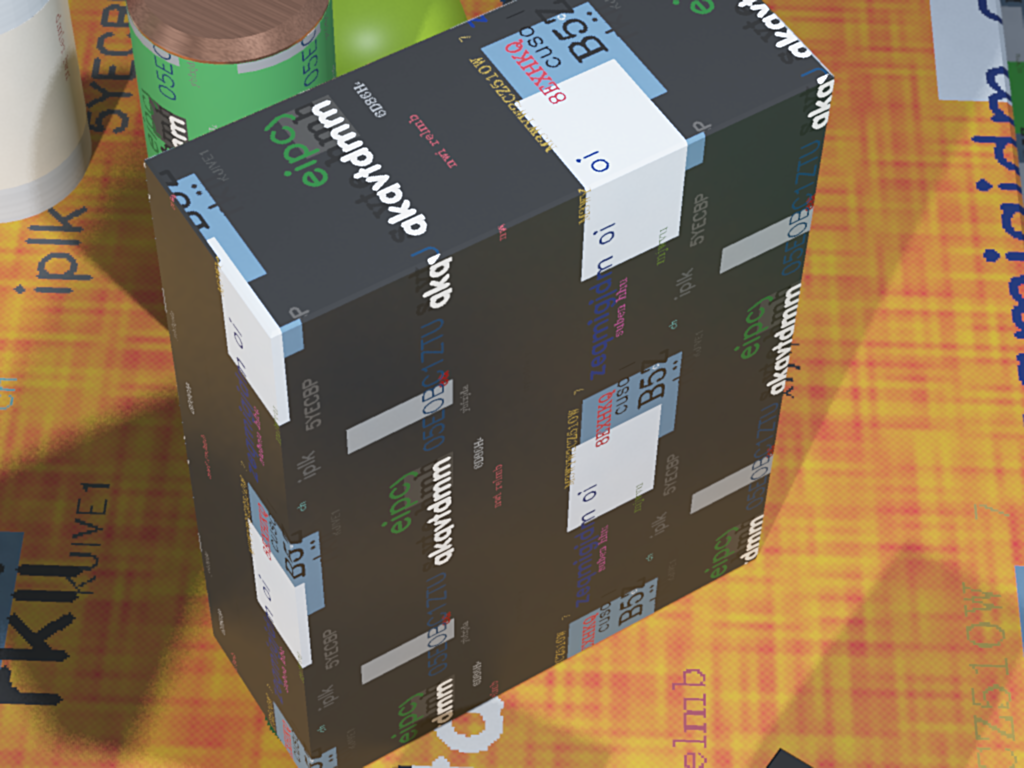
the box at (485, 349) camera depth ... 57 centimetres
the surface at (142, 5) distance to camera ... 67 centimetres
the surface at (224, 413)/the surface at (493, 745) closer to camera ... The surface at (224, 413)
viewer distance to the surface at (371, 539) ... 60 centimetres
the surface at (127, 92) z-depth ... 83 centimetres
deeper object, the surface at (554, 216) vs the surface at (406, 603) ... The surface at (406, 603)
